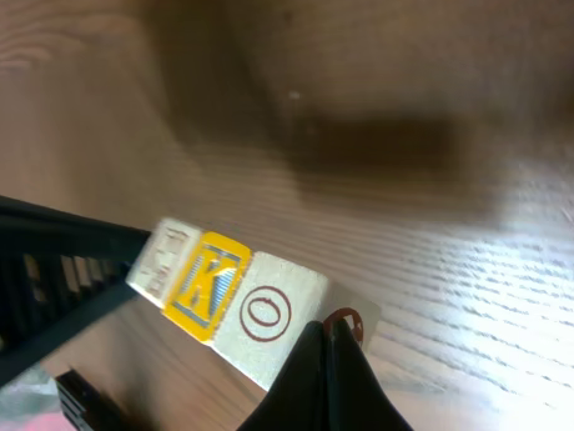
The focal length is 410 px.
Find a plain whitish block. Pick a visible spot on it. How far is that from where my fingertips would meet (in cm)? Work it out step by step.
Where the fingertips would meet: at (315, 353), depth ≈ 9.5 cm
Plain whitish block: at (174, 239), depth ≈ 15.2 cm
Forward = object depth - fingertip depth = 15.2 - 9.5 = 5.7 cm
Right of the fingertips ≈ -5.3 cm
Down from the fingertips ≈ -2.2 cm
Distance = √(forward² + right² + down²) = √(5.7² + (-5.3)² + (-2.2)²) = 8.1 cm
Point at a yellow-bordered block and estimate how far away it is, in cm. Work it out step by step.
Pixel: (207, 285)
Edges: (183, 328), (231, 238)
Apparent size = √((231 - 183)² + (328 - 238)²) = 102 px
Real size ≈ 3.3 cm
Distance from the camera = focal length · real size / apparent size = 410 · 3.3 / 102 = 13.3 cm
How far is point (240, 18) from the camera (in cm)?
20.5
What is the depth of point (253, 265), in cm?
12.6
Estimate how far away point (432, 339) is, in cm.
17.1
